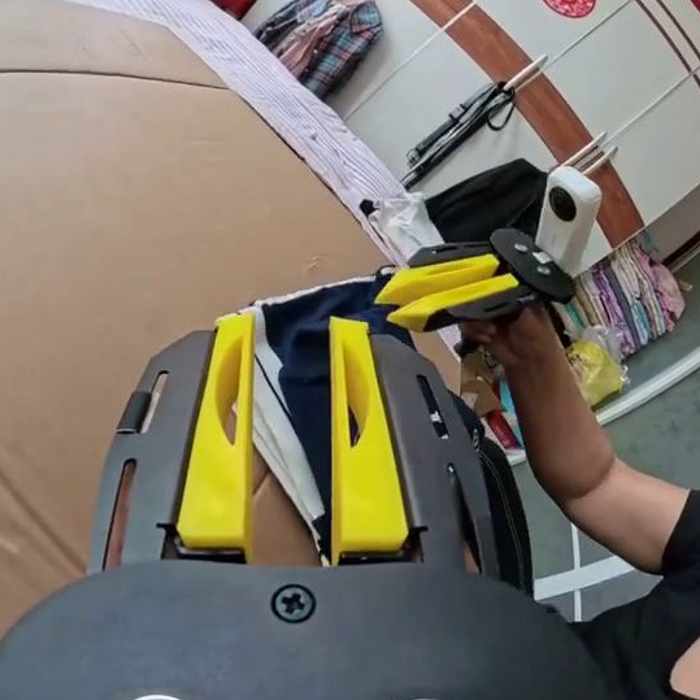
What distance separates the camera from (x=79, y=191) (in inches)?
10.32

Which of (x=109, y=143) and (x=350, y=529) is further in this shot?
(x=109, y=143)

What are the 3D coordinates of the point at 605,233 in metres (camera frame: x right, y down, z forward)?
(1.561, -0.647, 1.860)

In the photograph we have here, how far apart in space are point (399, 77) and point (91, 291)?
7.444ft

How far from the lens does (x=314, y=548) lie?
297mm

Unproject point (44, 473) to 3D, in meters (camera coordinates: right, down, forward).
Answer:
(-0.178, 0.080, 0.162)

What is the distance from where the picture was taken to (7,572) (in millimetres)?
118

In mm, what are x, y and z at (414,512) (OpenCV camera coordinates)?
(14, 33, 71)

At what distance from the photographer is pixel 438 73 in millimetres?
1728

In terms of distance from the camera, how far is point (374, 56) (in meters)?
1.771

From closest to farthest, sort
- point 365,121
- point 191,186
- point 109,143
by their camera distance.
point 109,143 < point 191,186 < point 365,121

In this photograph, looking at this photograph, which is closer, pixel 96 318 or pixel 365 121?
pixel 96 318

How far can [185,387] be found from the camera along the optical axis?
0.087 meters

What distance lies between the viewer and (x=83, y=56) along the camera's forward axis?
0.337 metres

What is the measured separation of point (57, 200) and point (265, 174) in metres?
0.375

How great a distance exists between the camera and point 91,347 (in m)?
0.220

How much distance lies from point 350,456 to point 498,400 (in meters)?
2.514

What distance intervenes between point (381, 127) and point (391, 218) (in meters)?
1.466

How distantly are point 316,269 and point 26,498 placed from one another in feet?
1.474

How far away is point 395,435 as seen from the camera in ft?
0.282

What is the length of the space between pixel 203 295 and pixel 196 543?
0.305 metres

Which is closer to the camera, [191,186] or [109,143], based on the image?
[109,143]

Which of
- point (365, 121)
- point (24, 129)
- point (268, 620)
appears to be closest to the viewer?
point (268, 620)
